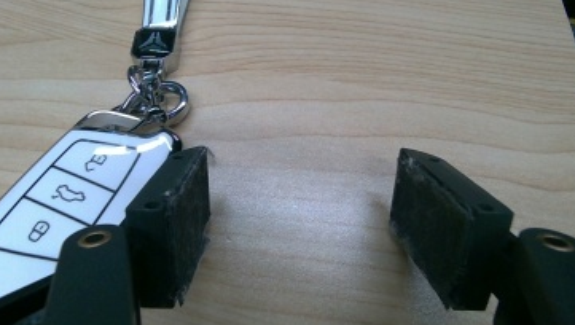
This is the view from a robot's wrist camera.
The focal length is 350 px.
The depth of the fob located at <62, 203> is 8.6 centimeters.
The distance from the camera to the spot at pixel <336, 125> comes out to 12.6 centimeters.
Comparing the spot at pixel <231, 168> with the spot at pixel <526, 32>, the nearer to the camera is the spot at pixel <231, 168>.
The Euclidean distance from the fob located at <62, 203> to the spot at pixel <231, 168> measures 5.0 centimeters.
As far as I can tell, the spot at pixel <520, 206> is 11.5 centimeters from the camera.
